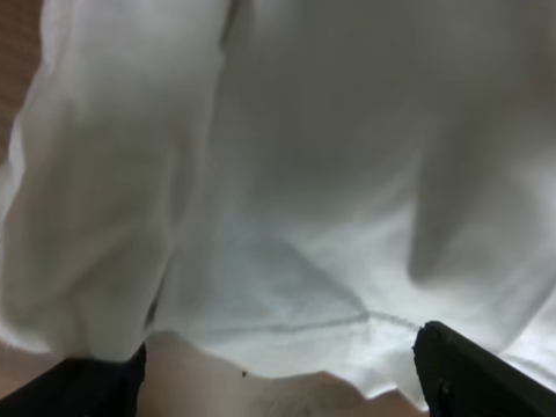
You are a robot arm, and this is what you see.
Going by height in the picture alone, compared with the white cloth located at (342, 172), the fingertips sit lower.
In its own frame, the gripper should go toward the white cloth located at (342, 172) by 17 mm right and 36 mm up.
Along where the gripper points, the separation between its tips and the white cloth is 27 mm.
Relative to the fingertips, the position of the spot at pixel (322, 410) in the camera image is lower.
